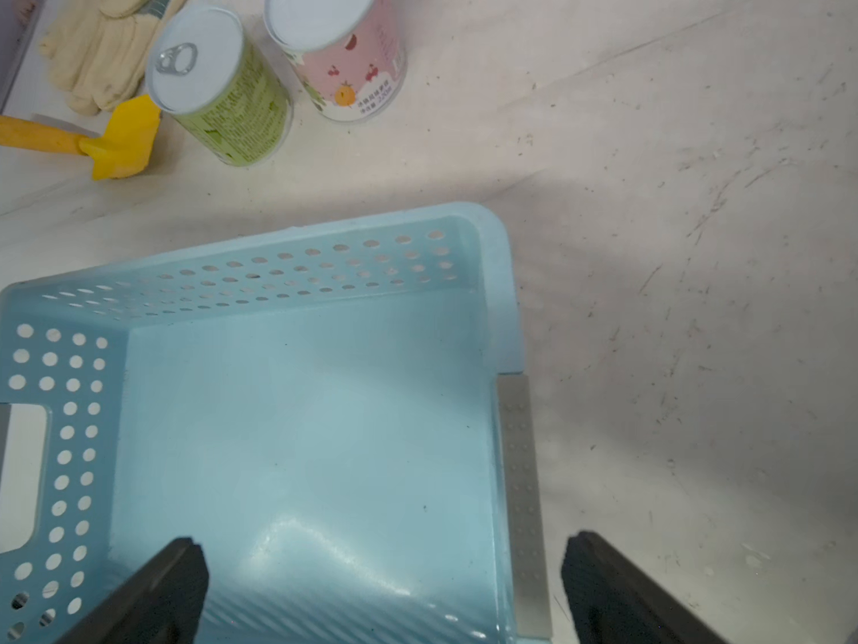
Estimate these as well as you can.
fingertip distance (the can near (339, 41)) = 9.4 inches
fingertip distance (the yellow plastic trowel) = 15.5 inches
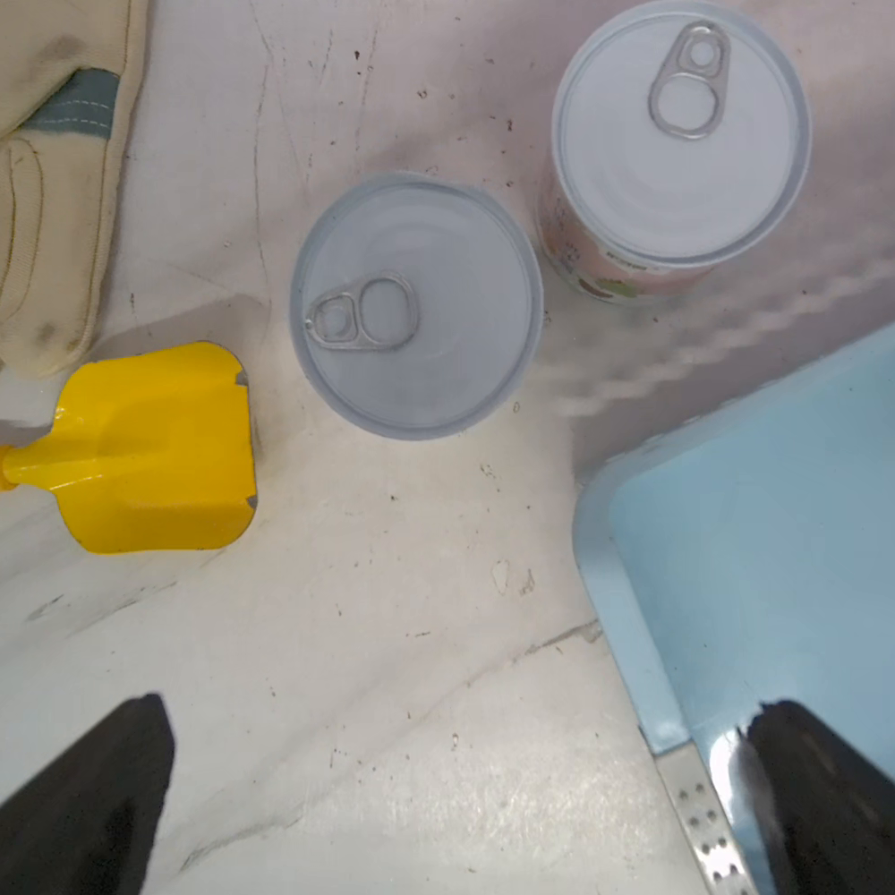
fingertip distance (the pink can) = 6.5 inches
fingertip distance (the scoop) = 7.4 inches
